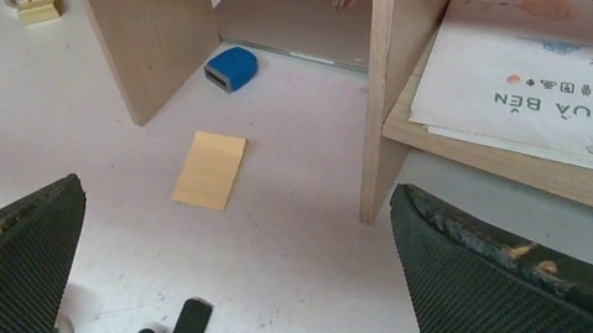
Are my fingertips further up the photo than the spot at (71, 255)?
Yes.
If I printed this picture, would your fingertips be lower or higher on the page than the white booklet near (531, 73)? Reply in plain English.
In the picture, the fingertips appear lower than the white booklet near (531, 73).
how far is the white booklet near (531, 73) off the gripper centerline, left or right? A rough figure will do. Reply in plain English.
About 7 in to the right.
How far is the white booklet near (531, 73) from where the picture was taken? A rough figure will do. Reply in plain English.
It's 12 in away.
